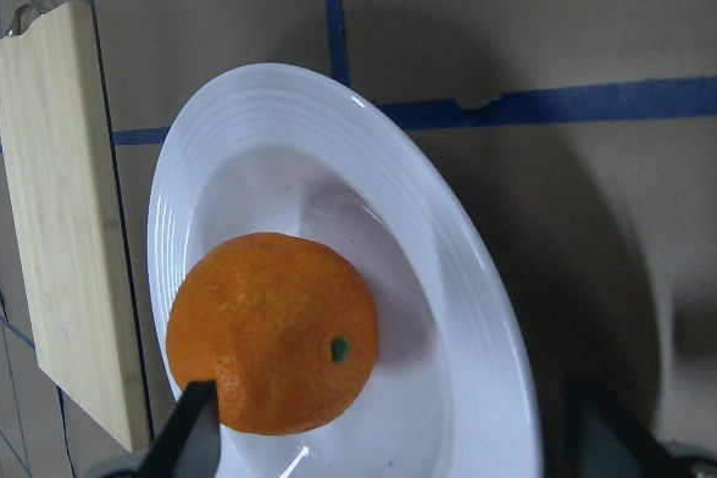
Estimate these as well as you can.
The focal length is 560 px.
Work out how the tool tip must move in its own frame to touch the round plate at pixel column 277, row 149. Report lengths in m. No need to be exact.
left by 0.04 m / up by 0.07 m / forward by 0.06 m

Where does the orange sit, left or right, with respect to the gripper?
left

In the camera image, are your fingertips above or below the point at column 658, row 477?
above

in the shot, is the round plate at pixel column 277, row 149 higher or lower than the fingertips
higher

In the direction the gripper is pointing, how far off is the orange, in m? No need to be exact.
0.02 m

